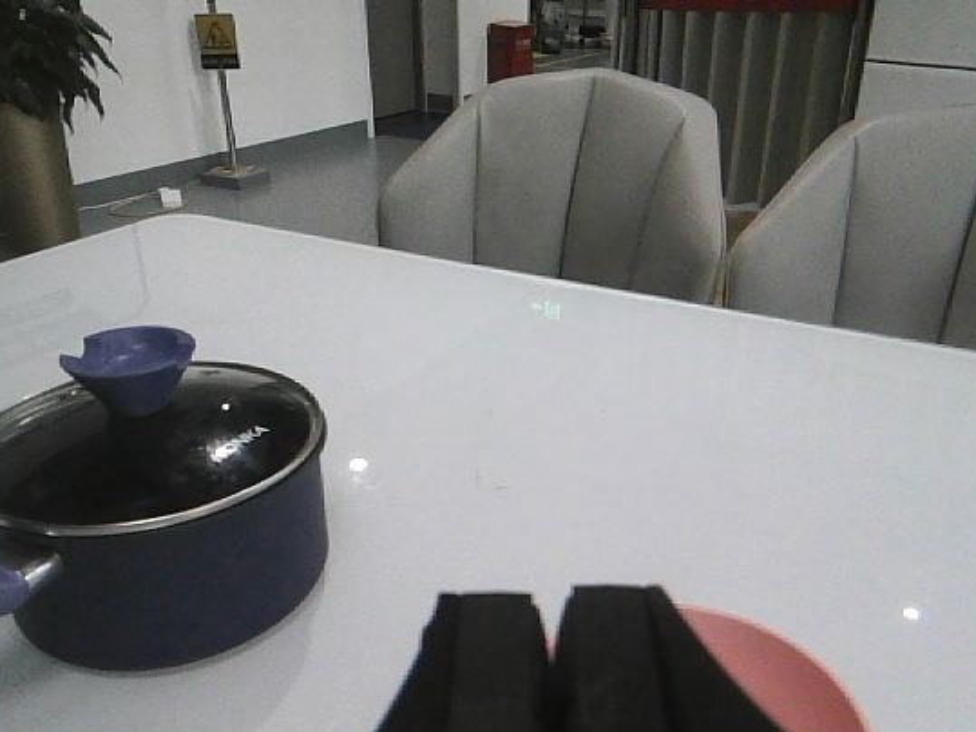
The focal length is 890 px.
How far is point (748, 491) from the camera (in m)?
0.588
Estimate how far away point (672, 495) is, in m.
0.582
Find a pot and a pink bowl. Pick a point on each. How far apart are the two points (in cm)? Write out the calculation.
Pot: pixel (143, 493), depth ~ 40.1 cm
Pink bowl: pixel (786, 683), depth ~ 36.9 cm
Difference in the image plane ~ 28.9 cm
Depth difference = 40.1 - 36.9 = 3.2 cm
Straight-line distance = sqrt(difference in the image plane**2 + depth difference**2) = sqrt(28.9**2 + 3.2**2) = 29.1 cm
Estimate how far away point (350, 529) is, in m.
0.538
